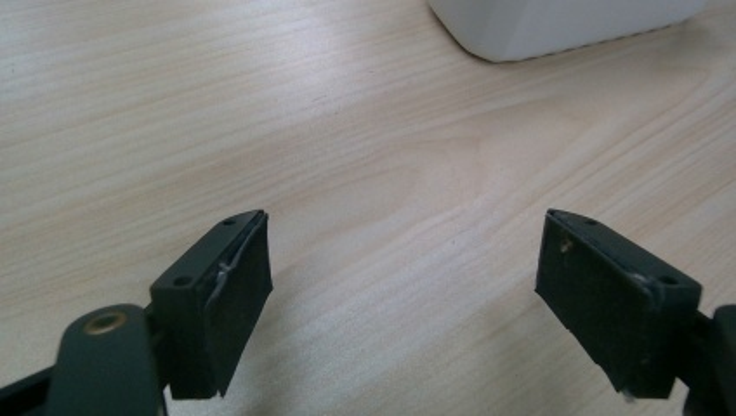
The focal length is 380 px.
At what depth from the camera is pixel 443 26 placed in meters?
0.19

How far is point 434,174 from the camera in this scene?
0.466ft

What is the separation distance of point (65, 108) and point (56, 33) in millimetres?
49

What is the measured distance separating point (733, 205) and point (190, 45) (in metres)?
0.23

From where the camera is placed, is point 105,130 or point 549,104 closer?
point 105,130

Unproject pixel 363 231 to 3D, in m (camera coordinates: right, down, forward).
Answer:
(-0.002, 0.008, 0.129)

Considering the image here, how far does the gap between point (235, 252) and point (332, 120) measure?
8.7cm

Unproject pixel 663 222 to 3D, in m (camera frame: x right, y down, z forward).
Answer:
(0.110, 0.005, 0.138)

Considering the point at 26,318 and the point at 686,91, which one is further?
the point at 686,91

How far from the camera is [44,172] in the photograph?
0.432 feet

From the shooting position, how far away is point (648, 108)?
16.8 cm

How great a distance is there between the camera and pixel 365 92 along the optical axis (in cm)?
16.1

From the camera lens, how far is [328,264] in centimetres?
12.2

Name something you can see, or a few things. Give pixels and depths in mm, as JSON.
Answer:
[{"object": "white holder", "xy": [563, 26], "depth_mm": 164}]

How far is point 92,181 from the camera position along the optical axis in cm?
13.1

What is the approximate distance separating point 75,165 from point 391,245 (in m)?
0.12

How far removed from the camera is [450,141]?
0.494 feet
